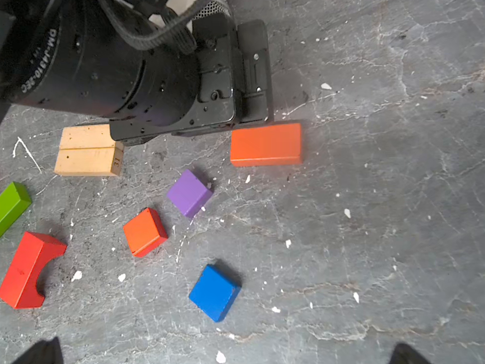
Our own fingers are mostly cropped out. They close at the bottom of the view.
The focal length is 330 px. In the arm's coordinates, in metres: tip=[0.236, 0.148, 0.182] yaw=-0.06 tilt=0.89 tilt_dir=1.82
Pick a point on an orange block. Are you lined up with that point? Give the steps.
Orange block: pixel (265, 143)
Spot straight below the gripper: (303, 322)
Gap right in the picture ≈ -0.018 m
Gap up in the picture ≈ 0.129 m
Picture right, in the arm's axes = (cos(yaw), sin(yaw)) = (cos(-0.06), sin(-0.06)) = (0.998, -0.060)
Picture up, in the arm's axes = (-sin(yaw), cos(yaw)) = (0.060, 0.998)
Move = gap right × picture right + gap up × picture up = -0.018 × (0.998, -0.060) + 0.129 × (0.060, 0.998) = (-0.010, 0.130) m
Target = tip + move = (0.236, 0.148) + (-0.010, 0.130) = (0.226, 0.278) m
Length of the move = √((-0.010)² + 0.130²) = 0.130 m
Lined up (within 0.02 m)? 0.130 ≥ 0.02, so no
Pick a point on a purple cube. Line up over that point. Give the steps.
Purple cube: pixel (189, 193)
Spot straight below the gripper: (303, 322)
Gap right in the picture ≈ -0.087 m
Gap up in the picture ≈ 0.097 m
Picture right, in the arm's axes = (cos(yaw), sin(yaw)) = (cos(-0.06), sin(-0.06)) = (0.998, -0.060)
Picture up, in the arm's axes = (-sin(yaw), cos(yaw)) = (0.060, 0.998)
Move = gap right × picture right + gap up × picture up = -0.087 × (0.998, -0.060) + 0.097 × (0.060, 0.998) = (-0.081, 0.102) m
Target = tip + move = (0.236, 0.148) + (-0.081, 0.102) = (0.155, 0.250) m
Length of the move = √((-0.081)² + 0.102²) = 0.130 m
Already lined up (within 0.02 m)? 0.130 ≥ 0.02, so no
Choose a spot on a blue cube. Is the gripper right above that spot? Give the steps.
Blue cube: pixel (214, 291)
Spot straight below the gripper: (303, 322)
Gap right in the picture ≈ -0.064 m
Gap up in the picture ≈ 0.021 m
Picture right, in the arm's axes = (cos(yaw), sin(yaw)) = (cos(-0.06), sin(-0.06)) = (0.998, -0.060)
Picture up, in the arm's axes = (-sin(yaw), cos(yaw)) = (0.060, 0.998)
Move = gap right × picture right + gap up × picture up = -0.064 × (0.998, -0.060) + 0.021 × (0.060, 0.998) = (-0.063, 0.025) m
Target = tip + move = (0.236, 0.148) + (-0.063, 0.025) = (0.173, 0.173) m
Length of the move = √((-0.063)² + 0.025²) = 0.068 m
Lined up (within 0.02 m)? 0.068 ≥ 0.02, so no
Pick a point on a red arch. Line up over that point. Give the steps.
Red arch: pixel (30, 271)
Spot straight below the gripper: (303, 322)
Gap right in the picture ≈ -0.243 m
Gap up in the picture ≈ 0.041 m
Picture right, in the arm's axes = (cos(yaw), sin(yaw)) = (cos(-0.06), sin(-0.06)) = (0.998, -0.060)
Picture up, in the arm's axes = (-sin(yaw), cos(yaw)) = (0.060, 0.998)
Move = gap right × picture right + gap up × picture up = -0.243 × (0.998, -0.060) + 0.041 × (0.060, 0.998) = (-0.240, 0.055) m
Target = tip + move = (0.236, 0.148) + (-0.240, 0.055) = (-0.004, 0.203) m
Length of the move = √((-0.240)² + 0.055²) = 0.246 m
Already lined up (within 0.02 m)? 0.246 ≥ 0.02, so no
